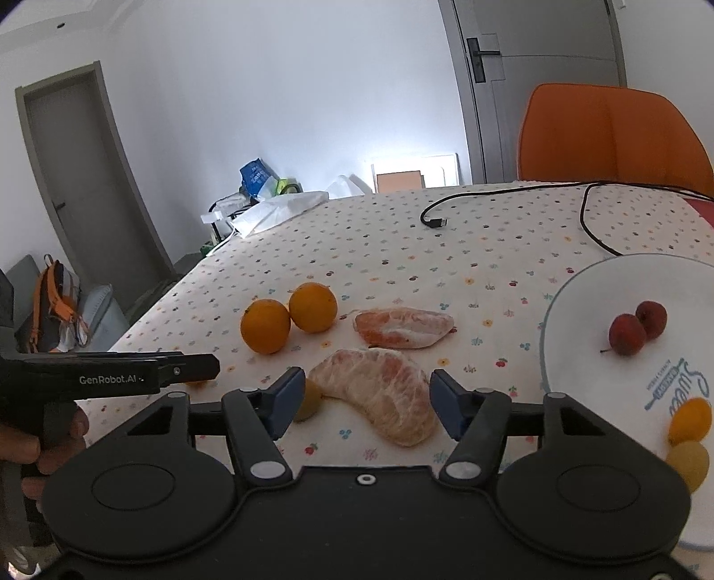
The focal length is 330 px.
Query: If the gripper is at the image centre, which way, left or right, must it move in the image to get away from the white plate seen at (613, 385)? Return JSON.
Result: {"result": "left"}
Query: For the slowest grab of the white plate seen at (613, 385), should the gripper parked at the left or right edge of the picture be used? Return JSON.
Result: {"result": "left"}
